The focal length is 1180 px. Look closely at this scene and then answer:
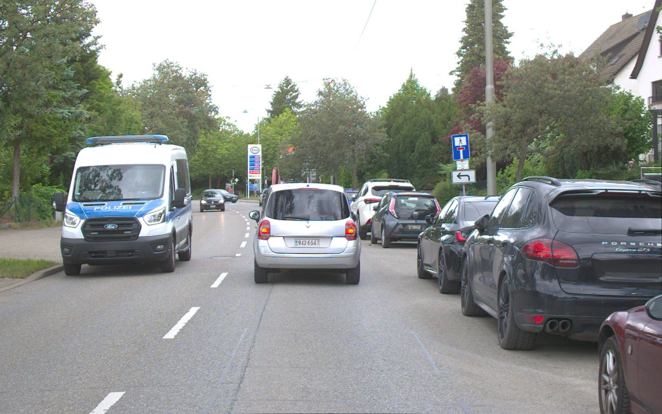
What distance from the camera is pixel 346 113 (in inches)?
2621

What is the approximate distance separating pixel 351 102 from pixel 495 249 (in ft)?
175

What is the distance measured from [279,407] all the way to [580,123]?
24.7 m

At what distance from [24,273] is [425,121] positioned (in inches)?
1852

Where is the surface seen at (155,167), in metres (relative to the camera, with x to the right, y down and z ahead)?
(-3.33, -0.67, 22.75)

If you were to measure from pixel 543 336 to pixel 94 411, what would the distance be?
14.5 ft

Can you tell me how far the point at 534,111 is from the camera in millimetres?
30886

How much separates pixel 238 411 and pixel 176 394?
84cm

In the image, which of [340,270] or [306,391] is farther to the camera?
[340,270]

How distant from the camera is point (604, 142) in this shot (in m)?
30.7

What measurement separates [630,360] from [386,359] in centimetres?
381

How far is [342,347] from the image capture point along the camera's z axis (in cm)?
1109

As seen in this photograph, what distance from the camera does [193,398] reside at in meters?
8.50

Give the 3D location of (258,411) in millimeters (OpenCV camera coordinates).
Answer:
(-473, 1391, 7926)

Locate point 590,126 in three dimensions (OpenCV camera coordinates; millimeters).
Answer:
(6754, -1950, 30549)

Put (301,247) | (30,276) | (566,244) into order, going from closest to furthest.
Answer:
(566,244) < (301,247) < (30,276)

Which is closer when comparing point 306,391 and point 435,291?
point 306,391

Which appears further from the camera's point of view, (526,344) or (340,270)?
(340,270)

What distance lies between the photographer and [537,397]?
28.7 feet

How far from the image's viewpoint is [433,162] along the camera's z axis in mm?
65304

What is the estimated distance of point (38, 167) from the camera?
4777 centimetres

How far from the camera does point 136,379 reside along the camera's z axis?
9.51m

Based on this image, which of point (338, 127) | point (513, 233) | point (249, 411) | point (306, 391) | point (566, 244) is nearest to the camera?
point (249, 411)
